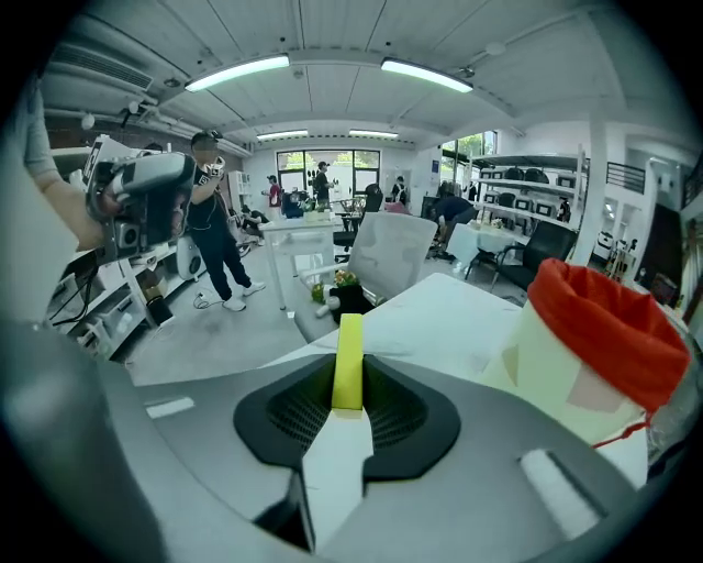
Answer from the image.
camera depth of the white chair at pixel column 391, row 253: 2.5 feet
camera depth of point column 390, row 158: 15.3 feet
camera depth of point column 500, row 257: 6.2 feet
camera depth of point column 504, row 296: 5.2 feet
camera depth of point column 461, row 370: 0.7 feet
camera depth of point column 289, row 203: 4.8 feet
distance from camera to point column 389, row 208: 10.9 feet
